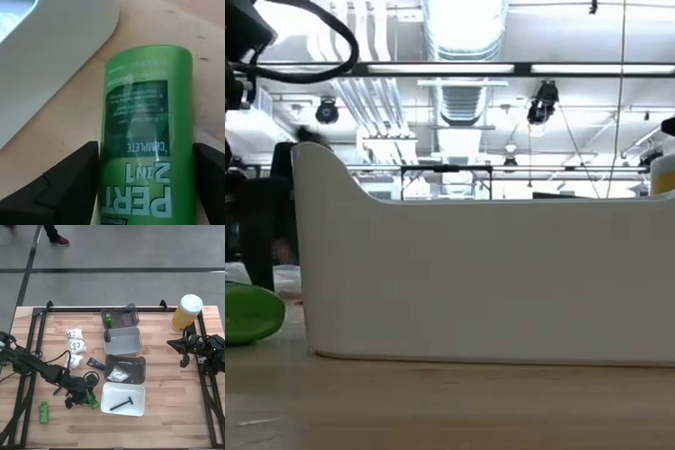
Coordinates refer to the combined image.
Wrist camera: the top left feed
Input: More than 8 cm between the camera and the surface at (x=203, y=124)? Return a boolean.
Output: True
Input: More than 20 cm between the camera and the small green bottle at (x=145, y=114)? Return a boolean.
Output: False
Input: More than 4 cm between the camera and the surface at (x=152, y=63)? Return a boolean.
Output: True
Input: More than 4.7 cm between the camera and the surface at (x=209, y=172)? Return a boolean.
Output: True
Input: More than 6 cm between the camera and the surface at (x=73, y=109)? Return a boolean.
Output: True
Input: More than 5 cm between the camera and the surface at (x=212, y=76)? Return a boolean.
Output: True
